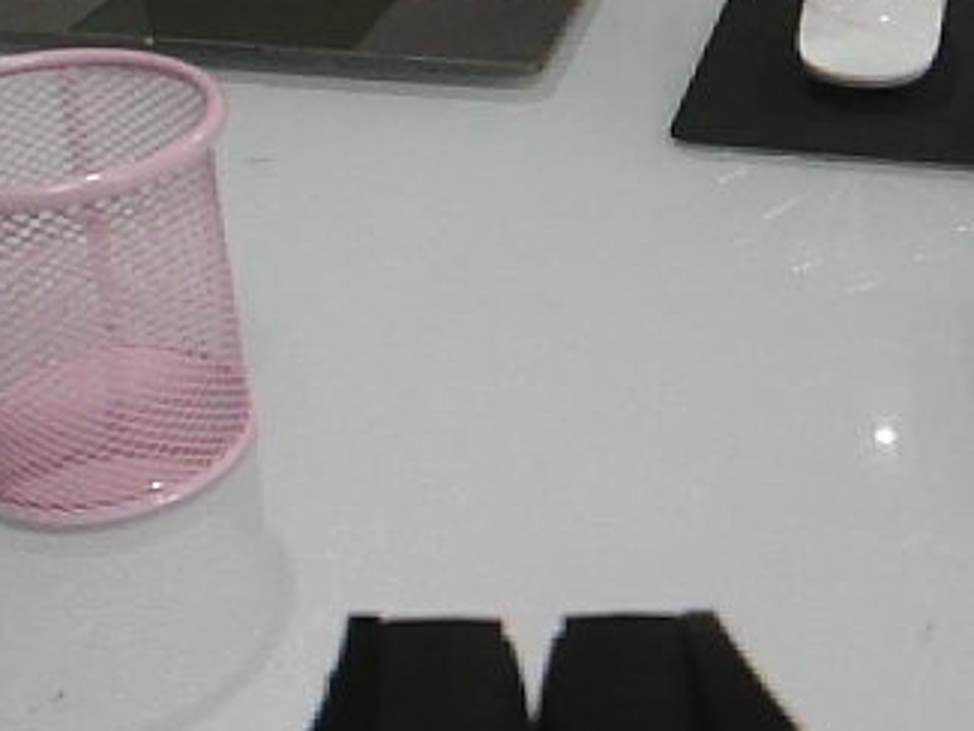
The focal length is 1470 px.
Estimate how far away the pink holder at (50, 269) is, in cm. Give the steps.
Real span ≈ 12.7 cm
Endpoints: (31, 56), (74, 522)
Span in the image = √((74 - 31)² + (522 - 56)²) = 468 px
Depth = focal length × real span / span in the image = 1470 × 12.7 / 468 = 39.9 cm
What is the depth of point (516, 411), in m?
0.425
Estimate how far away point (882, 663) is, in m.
0.337
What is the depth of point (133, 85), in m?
0.405
